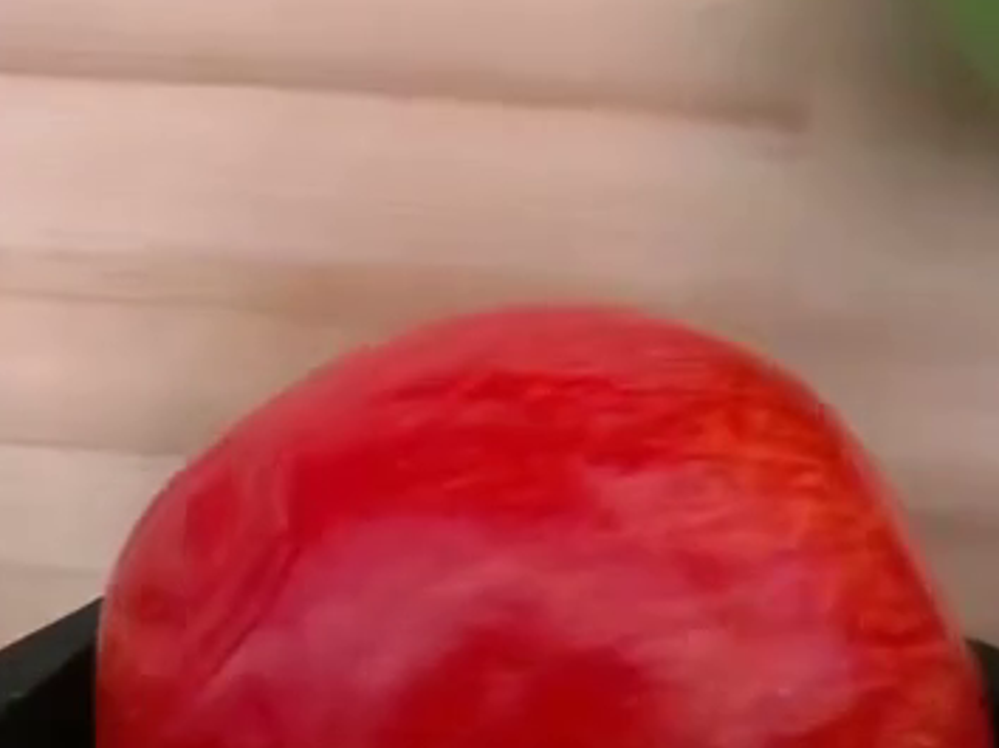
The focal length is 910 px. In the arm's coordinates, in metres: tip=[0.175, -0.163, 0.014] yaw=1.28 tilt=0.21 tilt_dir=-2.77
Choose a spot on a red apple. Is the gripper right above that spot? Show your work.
Red apple: pixel (540, 661)
Going straight down, the gripper lands at: (491, 619)
Offset right in the picture ~ 0.005 m
Offset up in the picture ~ 0.014 m (measured parallel to the ground, though from here the point appears below the landing spot)
Picture right, in the arm's axes = (cos(yaw), sin(yaw)) = (cos(1.28), sin(1.28)) = (0.287, 0.958)
Picture up, in the arm's axes = (-sin(yaw), cos(yaw)) = (-0.958, 0.287)
Move = offset right * picture right + offset up * picture up = 0.005 * (0.287, 0.958) + 0.014 * (-0.958, 0.287) = (-0.012, 0.009) m
New position = tip + move = (0.175, -0.163) + (-0.012, 0.009) = (0.163, -0.154) m
Distance to move = sqrt((-0.012)**2 + 0.009**2) = 0.015 m
Lined up (within 0.02 m)? 0.015 < 0.02, so yes
